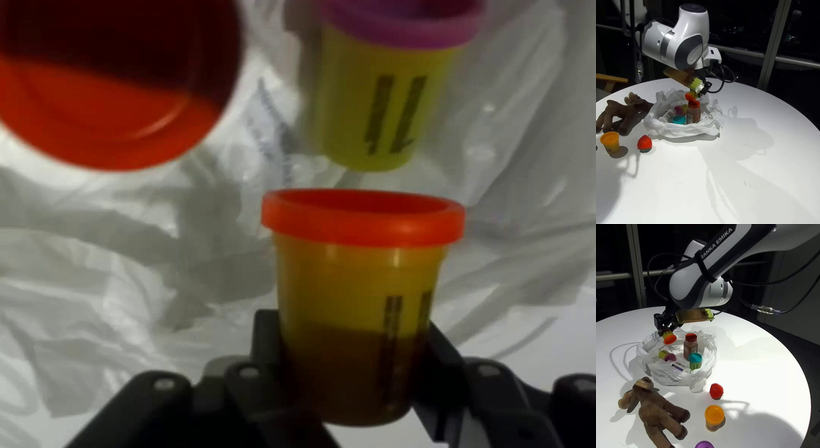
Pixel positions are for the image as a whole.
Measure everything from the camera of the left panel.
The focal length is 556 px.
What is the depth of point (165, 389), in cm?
11.6
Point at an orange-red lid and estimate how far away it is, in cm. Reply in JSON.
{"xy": [363, 229], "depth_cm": 11.5}
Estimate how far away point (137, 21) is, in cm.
8.0
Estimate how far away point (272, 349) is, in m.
0.14
